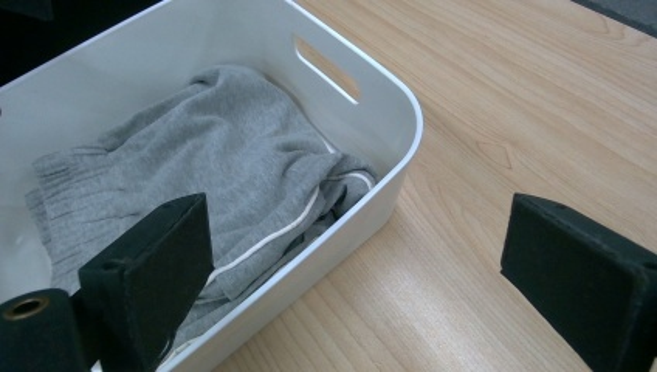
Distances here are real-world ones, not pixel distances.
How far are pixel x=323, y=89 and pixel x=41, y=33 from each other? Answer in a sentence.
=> A string stretched from pixel x=323, y=89 to pixel x=41, y=33 would measure 10.6 inches.
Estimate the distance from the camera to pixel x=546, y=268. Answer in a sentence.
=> From the viewpoint of this photo, pixel x=546, y=268 is 3.1 inches away.
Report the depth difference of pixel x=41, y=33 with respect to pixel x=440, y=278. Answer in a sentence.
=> From the camera, pixel x=41, y=33 is more distant than pixel x=440, y=278 by 3.3 inches.
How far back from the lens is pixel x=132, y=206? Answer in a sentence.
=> Pixel x=132, y=206 has a depth from the camera of 8.3 inches.
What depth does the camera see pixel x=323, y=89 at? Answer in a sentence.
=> From where the picture was taken, pixel x=323, y=89 is about 9.4 inches away.
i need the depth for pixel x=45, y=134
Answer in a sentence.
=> The depth of pixel x=45, y=134 is 8.9 inches.
